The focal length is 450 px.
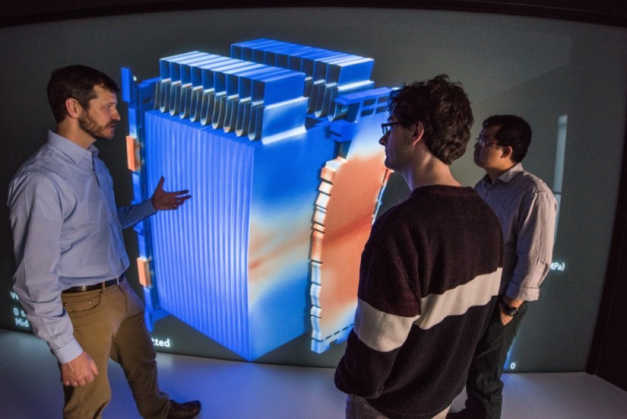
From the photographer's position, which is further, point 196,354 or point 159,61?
point 196,354

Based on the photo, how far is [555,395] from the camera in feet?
7.92

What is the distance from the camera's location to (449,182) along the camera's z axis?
3.56ft

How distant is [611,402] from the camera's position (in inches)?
93.7

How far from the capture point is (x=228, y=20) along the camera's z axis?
6.59 feet

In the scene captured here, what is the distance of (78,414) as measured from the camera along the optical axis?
162 cm

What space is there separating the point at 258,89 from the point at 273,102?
0.26 feet

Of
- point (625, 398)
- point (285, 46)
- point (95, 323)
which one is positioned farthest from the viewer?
point (625, 398)

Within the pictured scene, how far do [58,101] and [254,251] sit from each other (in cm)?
95

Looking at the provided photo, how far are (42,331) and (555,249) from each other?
235 centimetres

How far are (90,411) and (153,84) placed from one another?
1.38 metres

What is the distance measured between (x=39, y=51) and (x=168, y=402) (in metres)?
1.78

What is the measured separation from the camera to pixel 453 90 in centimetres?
110

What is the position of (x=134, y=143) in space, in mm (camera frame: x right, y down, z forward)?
(-846, -313, 2113)

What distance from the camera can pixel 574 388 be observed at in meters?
2.47

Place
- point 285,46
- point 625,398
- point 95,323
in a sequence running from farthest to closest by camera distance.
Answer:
1. point 625,398
2. point 285,46
3. point 95,323

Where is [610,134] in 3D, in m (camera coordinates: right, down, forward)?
(1.47, -0.37, 2.20)

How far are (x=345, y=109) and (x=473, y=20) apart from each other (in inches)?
28.1

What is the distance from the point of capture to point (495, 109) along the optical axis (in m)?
2.12

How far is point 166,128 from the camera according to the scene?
2006 mm

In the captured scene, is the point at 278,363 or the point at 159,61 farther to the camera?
the point at 278,363

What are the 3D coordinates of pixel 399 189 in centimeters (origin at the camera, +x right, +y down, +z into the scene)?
(43, -10, 223)

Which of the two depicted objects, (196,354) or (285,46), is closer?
(285,46)
